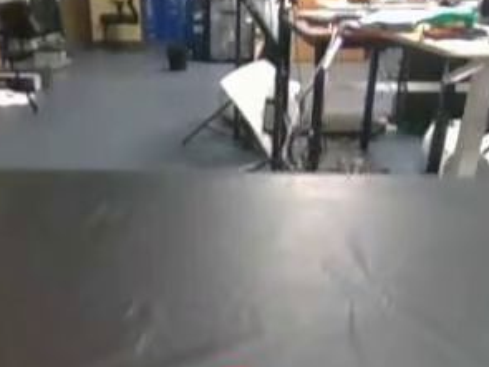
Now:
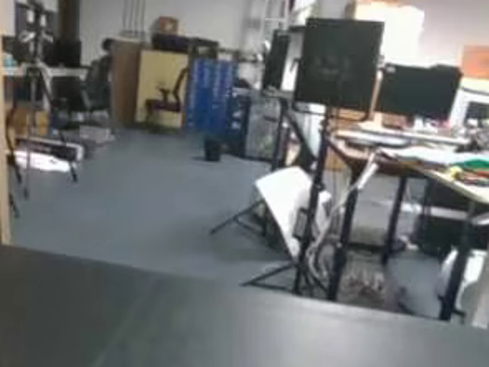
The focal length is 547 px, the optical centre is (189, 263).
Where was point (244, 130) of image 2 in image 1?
[207, 32]
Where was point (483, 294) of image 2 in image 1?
[463, 161]
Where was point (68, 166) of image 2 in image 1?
[26, 98]
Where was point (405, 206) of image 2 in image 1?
[380, 86]
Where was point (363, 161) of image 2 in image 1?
[327, 37]
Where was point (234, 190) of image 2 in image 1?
[202, 96]
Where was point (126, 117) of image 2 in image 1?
[83, 37]
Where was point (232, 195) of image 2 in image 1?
[201, 101]
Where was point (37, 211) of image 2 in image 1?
out of view
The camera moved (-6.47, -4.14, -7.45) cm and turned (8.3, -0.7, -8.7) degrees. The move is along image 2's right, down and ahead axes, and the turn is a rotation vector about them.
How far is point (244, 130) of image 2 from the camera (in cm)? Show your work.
In image 1: (207, 32)
Lens distortion: small
Corrected for the turn = (207, 32) rotated by (-8.3, 0.7, 8.7) degrees = (240, 126)
Shift in x = 240 − 244 = -4 px, too small to triangulate
Depth by eye ≈ 632.8 cm
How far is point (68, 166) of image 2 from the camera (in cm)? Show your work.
In image 1: (26, 98)
Lens distortion: small
Corrected for the turn = (26, 98) rotated by (-8.3, 0.7, 8.7) degrees = (59, 160)
Shift in x = 59 − 68 = -9 px, too small to triangulate
Depth by eye ≈ 463.3 cm
